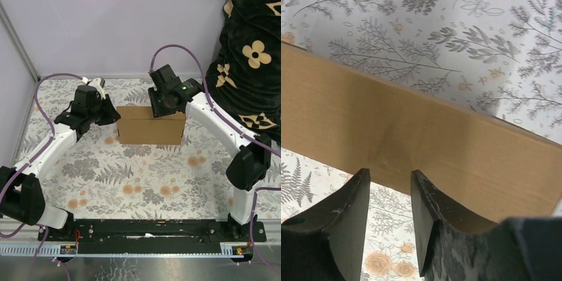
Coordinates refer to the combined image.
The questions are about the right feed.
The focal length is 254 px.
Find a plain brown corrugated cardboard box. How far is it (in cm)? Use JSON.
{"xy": [316, 112], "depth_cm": 15.4}
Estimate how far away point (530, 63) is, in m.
0.304
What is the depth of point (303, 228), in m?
0.067
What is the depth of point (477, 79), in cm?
31.5
